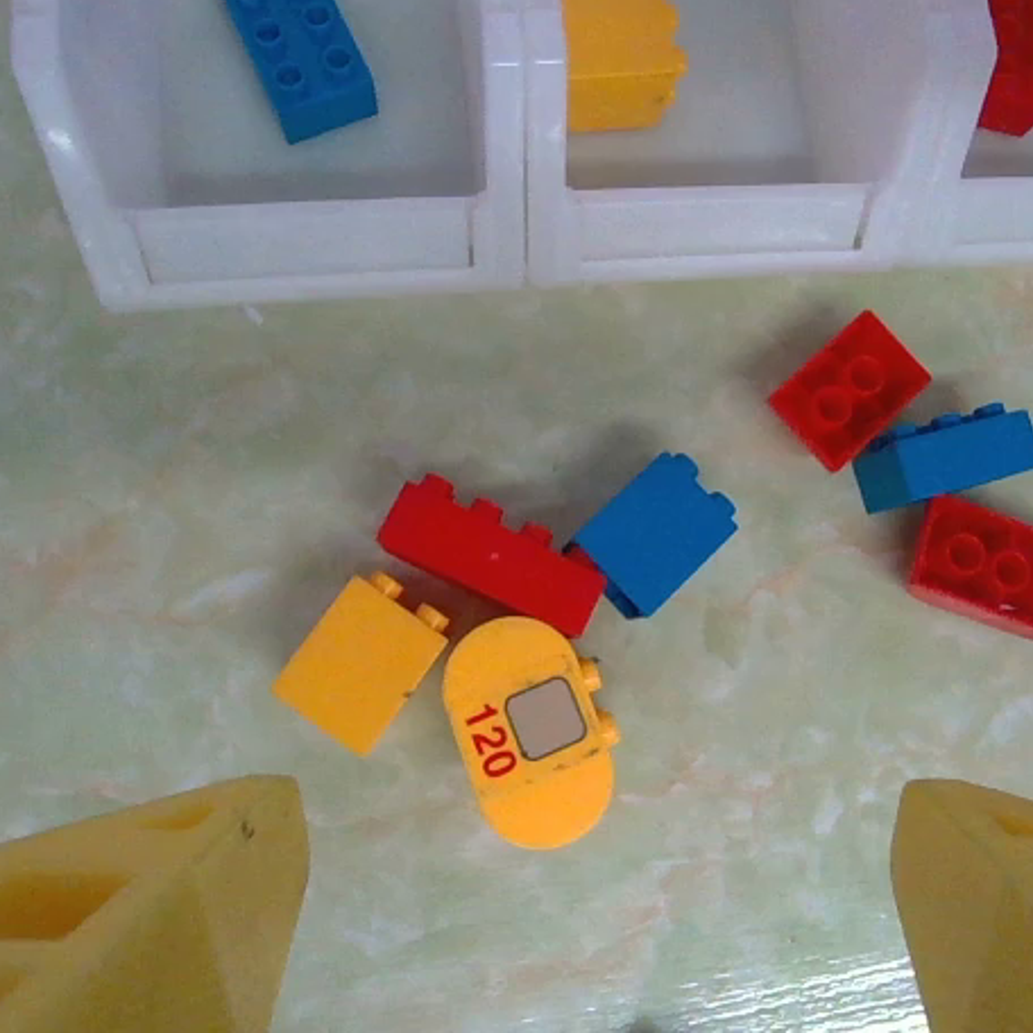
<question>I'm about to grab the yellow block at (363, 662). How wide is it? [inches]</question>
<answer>Roughly 1.2 in.</answer>
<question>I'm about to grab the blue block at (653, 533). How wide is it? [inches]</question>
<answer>Roughly 1.6 in.</answer>
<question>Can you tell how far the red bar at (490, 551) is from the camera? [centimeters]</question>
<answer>It's 25.1 cm away.</answer>
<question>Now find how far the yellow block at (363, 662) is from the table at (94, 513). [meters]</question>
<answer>Estimated: 0.100 m.</answer>
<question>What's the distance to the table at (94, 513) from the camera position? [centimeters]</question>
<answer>The camera is 26.6 cm from the table at (94, 513).</answer>
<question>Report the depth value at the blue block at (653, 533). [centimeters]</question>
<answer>It's 25.8 cm away.</answer>
